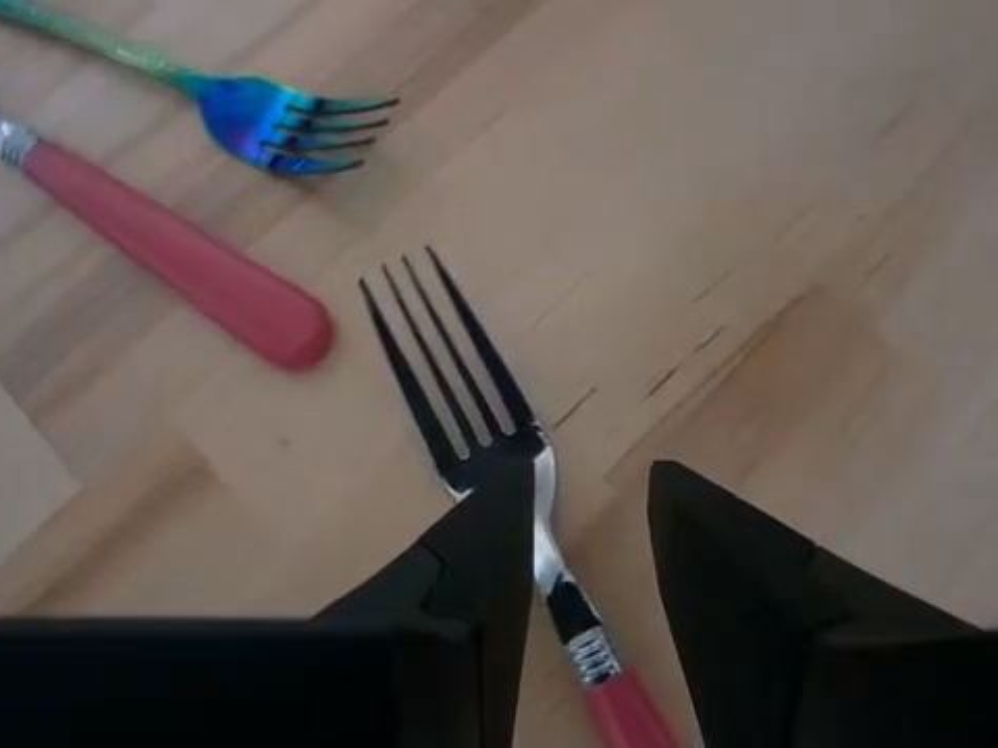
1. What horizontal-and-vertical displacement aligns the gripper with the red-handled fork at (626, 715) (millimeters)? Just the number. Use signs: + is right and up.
[8, -58]
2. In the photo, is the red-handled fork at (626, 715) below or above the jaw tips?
below
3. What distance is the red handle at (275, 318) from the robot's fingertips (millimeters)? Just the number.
100
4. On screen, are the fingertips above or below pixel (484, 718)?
above
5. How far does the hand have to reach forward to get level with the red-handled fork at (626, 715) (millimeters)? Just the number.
11
